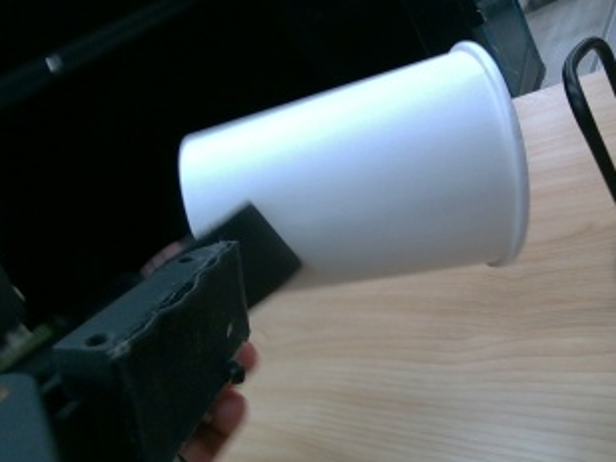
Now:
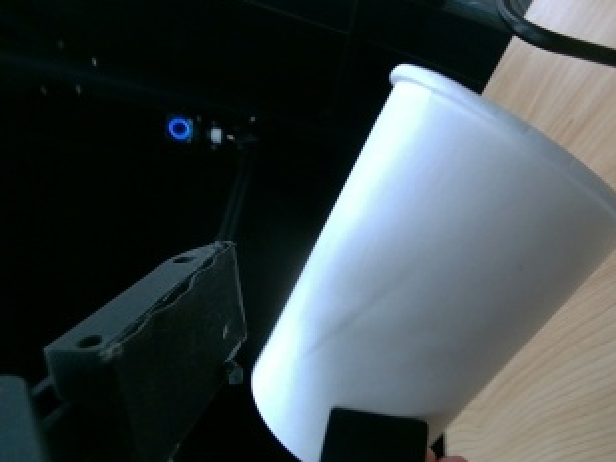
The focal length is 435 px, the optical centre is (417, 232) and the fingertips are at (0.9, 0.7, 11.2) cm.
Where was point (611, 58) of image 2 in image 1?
[603, 165]
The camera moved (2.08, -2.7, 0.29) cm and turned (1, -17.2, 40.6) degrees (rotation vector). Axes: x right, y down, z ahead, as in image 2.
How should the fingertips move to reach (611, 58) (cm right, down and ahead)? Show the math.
In image 1: (603, 165)
Lens distortion: small
Corrected for the turn = (603, 165) rotated by (-1, 17.2, -40.6) degrees = (662, -9)
Shift in y = -9 - 58 = -67 px
Pixels from centre = -9 - 232 = -241 px
Depth = (focal length × move down - pixels from centre × move ahead) / shift = (435 × (-2.7) - (-241) × 0.29) / (-67) = (-1174.5 - (-69.89)) / (-67) = -1104.61 / (-67) = 16.5 cm
Right of the camera = (x - centre x) × depth / focal length = (611 - 417) × 16.5 / 435 = 7.4 cm
Down from the camera = (y - centre y) × depth / focal length = (58 - 232) × 16.5 / 435 = -6.6 cm
Offset = (right, down, depth) - fingertips = (7.4, -6.6, 16.5) - (0.9, 0.7, 11.2) = (6.5, -7.3, 5.3) cm
Between the fingers? no
